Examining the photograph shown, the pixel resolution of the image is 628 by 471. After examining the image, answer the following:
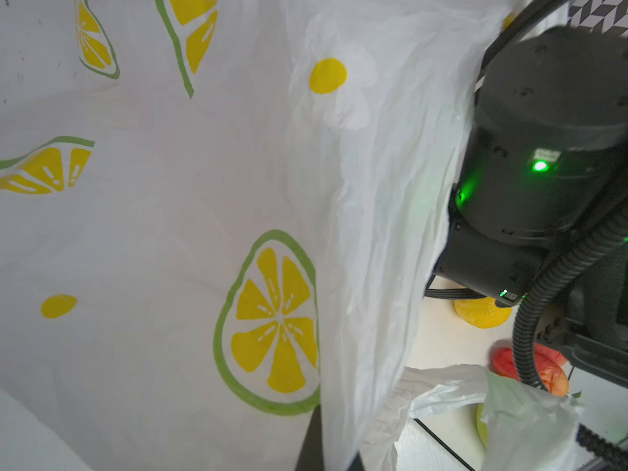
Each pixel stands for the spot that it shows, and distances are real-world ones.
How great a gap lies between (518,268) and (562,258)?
2.1 centimetres

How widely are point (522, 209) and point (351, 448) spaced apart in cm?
11.7

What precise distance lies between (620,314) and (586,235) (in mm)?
37

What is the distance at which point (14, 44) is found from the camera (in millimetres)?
285

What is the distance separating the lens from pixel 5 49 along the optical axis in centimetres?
28.0

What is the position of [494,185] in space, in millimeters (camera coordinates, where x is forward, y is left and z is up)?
(123, -76, 20)

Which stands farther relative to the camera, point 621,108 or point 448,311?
point 448,311

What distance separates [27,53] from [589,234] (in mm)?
454

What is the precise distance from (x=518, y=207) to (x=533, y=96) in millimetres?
41

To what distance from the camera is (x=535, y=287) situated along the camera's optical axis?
13.5 cm

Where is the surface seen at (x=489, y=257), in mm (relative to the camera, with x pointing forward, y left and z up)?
(150, -91, -11)

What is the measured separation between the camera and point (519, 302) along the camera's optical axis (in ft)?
0.490

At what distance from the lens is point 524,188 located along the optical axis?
120 millimetres

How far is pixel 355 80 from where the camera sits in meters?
0.086

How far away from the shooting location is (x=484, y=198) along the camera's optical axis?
0.131 m

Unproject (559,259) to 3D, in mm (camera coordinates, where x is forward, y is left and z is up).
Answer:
(127, -108, -10)

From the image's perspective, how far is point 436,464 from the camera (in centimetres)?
29.0

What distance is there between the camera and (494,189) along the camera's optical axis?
0.124m

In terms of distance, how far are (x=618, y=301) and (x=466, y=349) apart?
248mm

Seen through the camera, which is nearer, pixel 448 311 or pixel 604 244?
pixel 604 244
